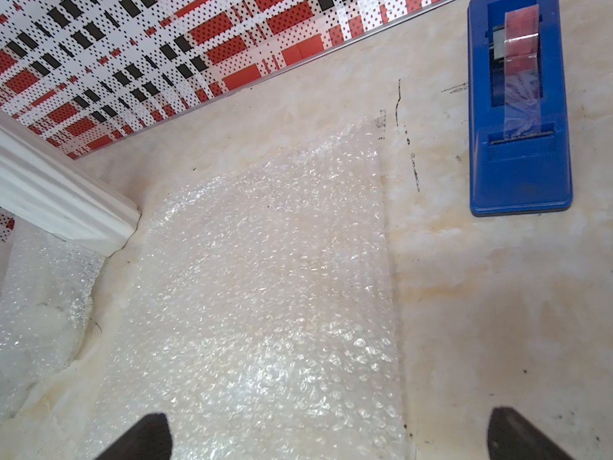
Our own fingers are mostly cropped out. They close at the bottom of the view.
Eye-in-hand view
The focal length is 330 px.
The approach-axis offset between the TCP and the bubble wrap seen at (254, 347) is 15 centimeters.
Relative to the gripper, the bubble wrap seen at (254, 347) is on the left.
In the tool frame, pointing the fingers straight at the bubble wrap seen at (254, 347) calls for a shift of 6 centimeters to the left and 10 centimeters down.
